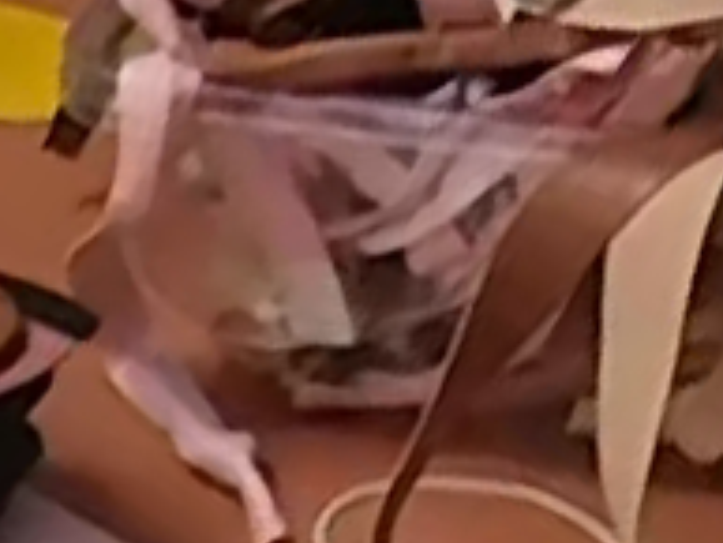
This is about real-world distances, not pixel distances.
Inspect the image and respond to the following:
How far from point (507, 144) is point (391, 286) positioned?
0.258 ft

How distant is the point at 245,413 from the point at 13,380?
0.101 meters

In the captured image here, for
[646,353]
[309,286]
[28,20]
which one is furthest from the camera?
[28,20]

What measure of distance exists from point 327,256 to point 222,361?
48 millimetres

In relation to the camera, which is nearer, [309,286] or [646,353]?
[646,353]

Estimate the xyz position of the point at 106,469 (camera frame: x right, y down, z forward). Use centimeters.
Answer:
(-6.5, 5.1, 55.3)

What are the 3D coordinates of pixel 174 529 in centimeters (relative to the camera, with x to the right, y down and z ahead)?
(-4.6, 6.4, 53.4)

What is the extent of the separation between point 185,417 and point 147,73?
0.341ft

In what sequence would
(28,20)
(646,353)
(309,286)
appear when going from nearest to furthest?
(646,353) → (309,286) → (28,20)

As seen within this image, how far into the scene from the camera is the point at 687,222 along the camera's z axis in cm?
43.8

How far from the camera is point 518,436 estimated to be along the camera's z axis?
54.8 cm

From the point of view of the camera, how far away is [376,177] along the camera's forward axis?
1.704 ft

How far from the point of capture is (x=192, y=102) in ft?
1.634

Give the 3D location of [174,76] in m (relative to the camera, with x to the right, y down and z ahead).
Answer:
(-0.043, -0.045, 0.497)

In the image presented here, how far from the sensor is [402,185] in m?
0.517

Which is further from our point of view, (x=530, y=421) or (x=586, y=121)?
(x=530, y=421)

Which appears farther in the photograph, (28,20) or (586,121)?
(28,20)

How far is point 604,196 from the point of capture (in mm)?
451

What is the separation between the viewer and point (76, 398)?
57.1 cm

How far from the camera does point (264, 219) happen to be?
53.9 centimetres

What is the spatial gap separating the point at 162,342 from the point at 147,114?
0.096 metres

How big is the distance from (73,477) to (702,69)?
19.1cm

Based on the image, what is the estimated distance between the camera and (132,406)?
1.869 ft
